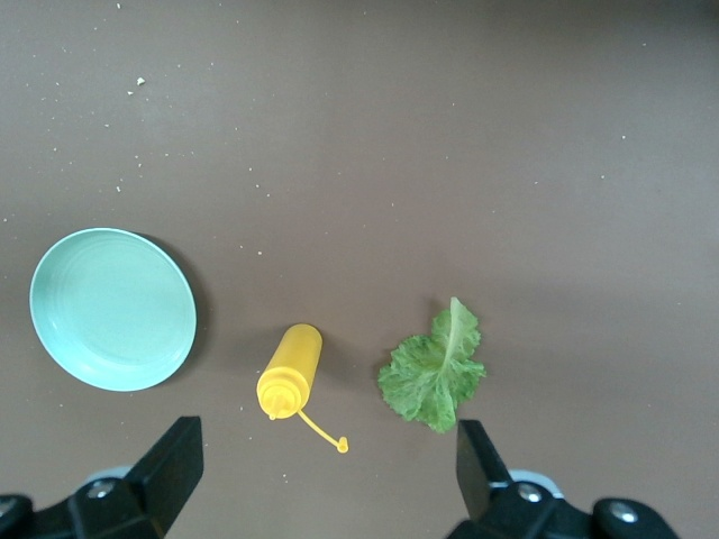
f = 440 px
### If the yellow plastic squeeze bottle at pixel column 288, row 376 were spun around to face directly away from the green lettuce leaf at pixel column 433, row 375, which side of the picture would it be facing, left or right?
Left.

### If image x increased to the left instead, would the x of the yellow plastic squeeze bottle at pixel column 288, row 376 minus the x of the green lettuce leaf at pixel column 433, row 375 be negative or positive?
Positive.

